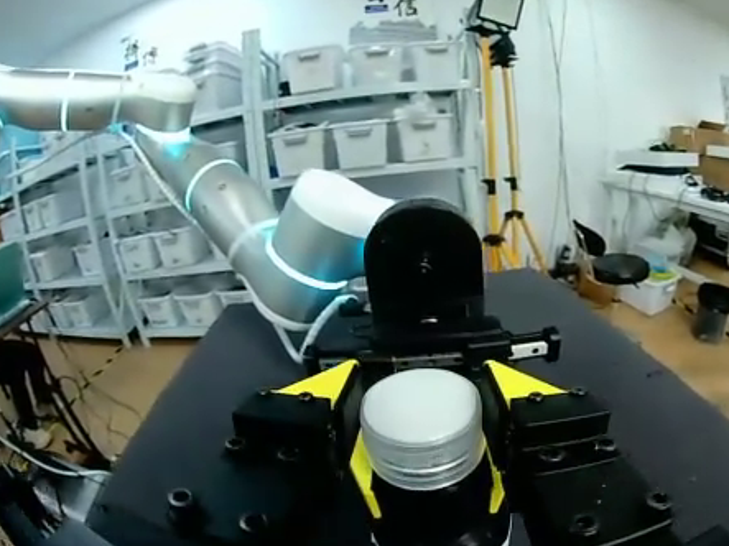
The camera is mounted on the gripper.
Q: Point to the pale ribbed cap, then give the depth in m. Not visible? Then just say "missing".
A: (420, 425), 0.09 m
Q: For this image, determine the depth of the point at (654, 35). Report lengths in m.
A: From the viewpoint of this photo, the point at (654, 35) is 1.63 m away.
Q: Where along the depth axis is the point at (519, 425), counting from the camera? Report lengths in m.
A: The distance from the camera to the point at (519, 425) is 0.07 m.
